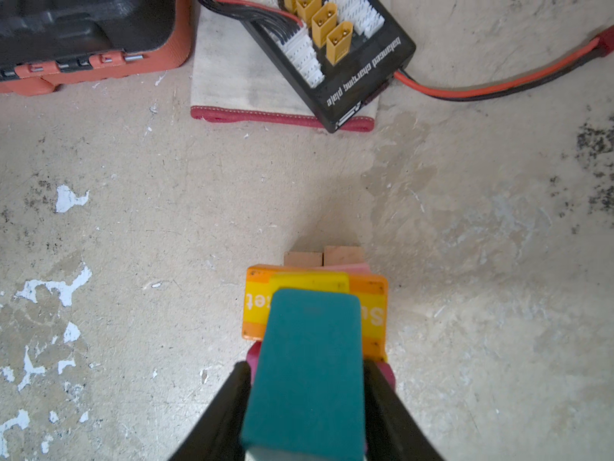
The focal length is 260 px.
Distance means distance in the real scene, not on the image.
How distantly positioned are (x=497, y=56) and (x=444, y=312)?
0.162 m

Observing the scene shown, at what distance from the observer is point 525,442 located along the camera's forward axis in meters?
0.159

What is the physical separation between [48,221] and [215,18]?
19.7 centimetres

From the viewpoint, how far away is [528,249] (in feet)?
0.541

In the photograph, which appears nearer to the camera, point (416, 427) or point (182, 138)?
point (416, 427)

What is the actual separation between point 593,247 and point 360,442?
0.194 meters

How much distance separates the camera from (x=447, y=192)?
17.2cm

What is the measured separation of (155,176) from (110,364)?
13.6 cm

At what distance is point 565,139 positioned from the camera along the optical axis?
16.6 cm

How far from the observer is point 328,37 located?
0.150m

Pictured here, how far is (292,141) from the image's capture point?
186mm

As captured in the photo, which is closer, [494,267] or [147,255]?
[494,267]

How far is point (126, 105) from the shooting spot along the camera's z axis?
0.665 feet

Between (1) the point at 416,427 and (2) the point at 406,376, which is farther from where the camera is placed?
(2) the point at 406,376

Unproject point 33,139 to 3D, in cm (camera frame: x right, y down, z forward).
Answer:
(-22.7, -7.0, 21.1)

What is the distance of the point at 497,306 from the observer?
0.165 metres

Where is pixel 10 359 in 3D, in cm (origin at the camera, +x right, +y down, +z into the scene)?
(-23.5, 9.5, 20.2)
